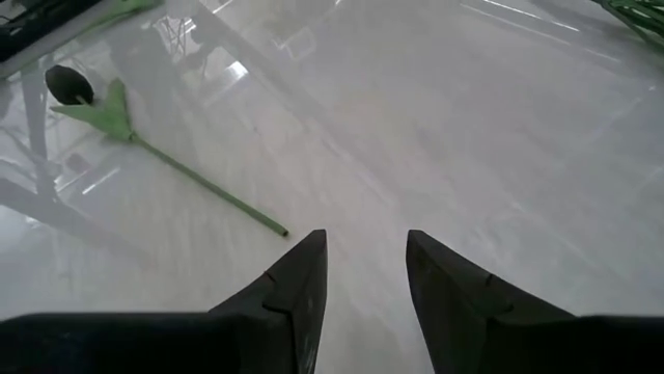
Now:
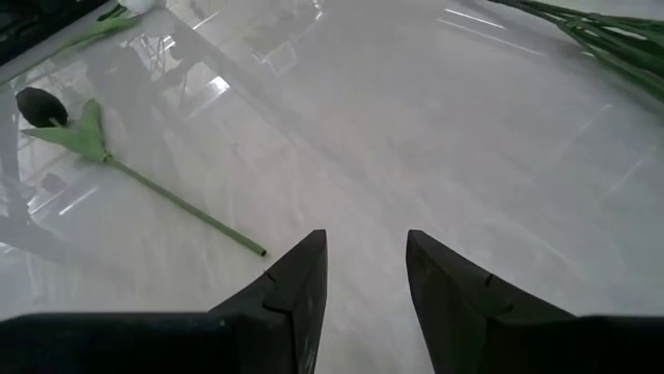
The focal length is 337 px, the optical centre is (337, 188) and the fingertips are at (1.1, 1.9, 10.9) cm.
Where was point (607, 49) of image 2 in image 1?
[657, 30]
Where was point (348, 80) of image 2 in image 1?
[367, 67]
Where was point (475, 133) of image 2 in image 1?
[501, 121]
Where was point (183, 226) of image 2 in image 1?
[206, 206]
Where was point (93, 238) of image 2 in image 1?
[116, 217]
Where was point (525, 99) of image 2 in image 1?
[558, 85]
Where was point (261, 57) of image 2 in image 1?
[280, 42]
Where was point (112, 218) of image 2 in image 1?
[135, 197]
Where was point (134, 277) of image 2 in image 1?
[156, 256]
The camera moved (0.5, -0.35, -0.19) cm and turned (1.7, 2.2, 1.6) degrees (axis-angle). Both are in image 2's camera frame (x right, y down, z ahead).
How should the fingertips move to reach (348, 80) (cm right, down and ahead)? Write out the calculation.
In image 1: (367, 67)
Lens distortion: small
Without the rotation = (367, 67) rotated by (-1.7, -2.2, -1.6) degrees = (351, 78)
Parallax in x = 351 - 348 = 3 px, too small to triangulate
Estimated depth ≈ 24.2 cm
Right of the camera = (x - centre x) · depth / focal length = (348 - 337) · 24.2 / 337 = 0.8 cm
Down from the camera = (y - centre y) · depth / focal length = (80 - 188) · 24.2 / 337 = -7.8 cm
Offset = (right, down, depth) - fingertips = (0.8, -7.8, 24.2) - (1.1, 1.9, 10.9) = (-0.3, -9.7, 13.3) cm
Would closing now pinch that exact spot? no
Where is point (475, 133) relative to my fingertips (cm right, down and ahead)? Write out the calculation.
In image 1: (501, 121)
Lens distortion: small
Without the rotation = (501, 121) rotated by (-1.7, -2.2, -1.6) degrees = (483, 128)
Parallax in x = 483 - 475 = 8 px, too small to triangulate
Estimated depth ≈ 18.5 cm
Right of the camera = (x - centre x) · depth / focal length = (475 - 337) · 18.5 / 337 = 7.6 cm
Down from the camera = (y - centre y) · depth / focal length = (133 - 188) · 18.5 / 337 = -3.0 cm
Offset = (right, down, depth) - fingertips = (7.6, -3.0, 18.5) - (1.1, 1.9, 10.9) = (6.5, -4.9, 7.6) cm
Would closing now pinch that exact spot? no
